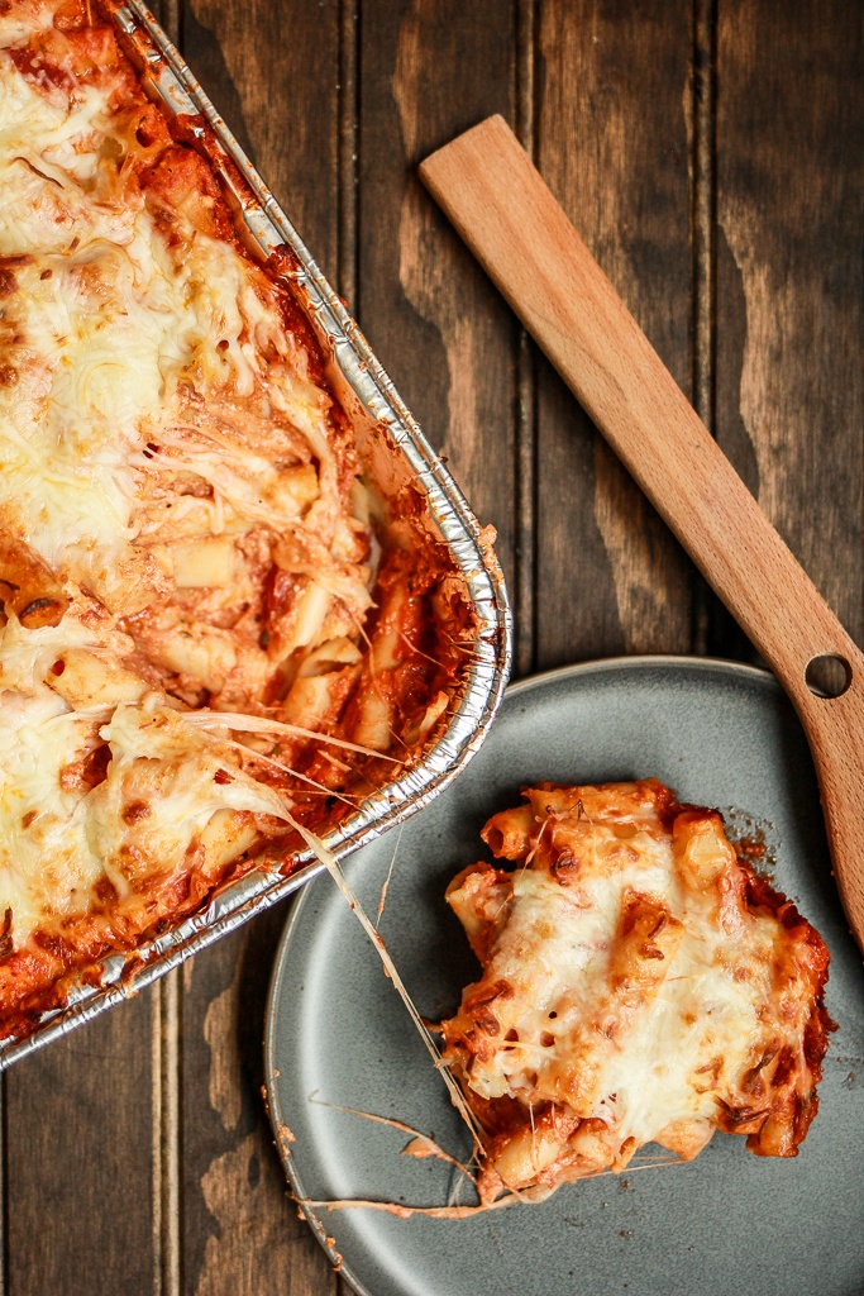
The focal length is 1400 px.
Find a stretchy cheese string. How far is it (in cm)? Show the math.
Position in the image: (391, 972)
Edge pixels: (285, 811), (482, 1146)
Apparent size = sqrt((482 - 285)^2 + (1146 - 811)^2) = 389 px
Actual size ≈ 11.7 cm
Distance = focal length * actual size / apparent size = 1400 * 11.7 / 389 = 42.1 cm
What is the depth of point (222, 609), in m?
0.434
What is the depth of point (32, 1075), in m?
0.477
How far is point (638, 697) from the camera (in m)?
0.467
